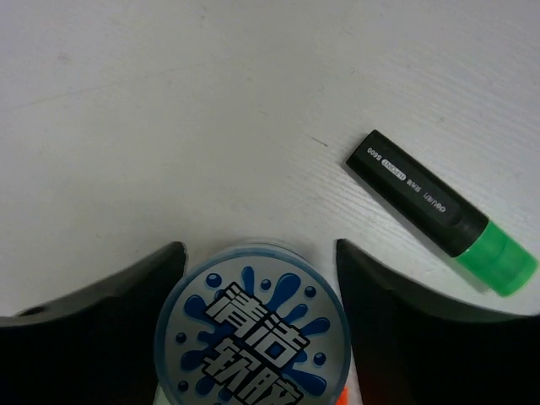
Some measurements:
- distance from camera to point (332,251): 17.8 centimetres.
- point (504,29) z-depth: 18.7 centimetres.
- point (294,41) → point (342,187) length: 8.6 centimetres.
- distance camera to point (342,187): 18.0 centimetres.
- depth reading for point (441,240): 16.9 centimetres.
- point (332,251)–point (61,256) distance: 14.5 centimetres.
- point (294,41) distance from lens: 18.6 centimetres.
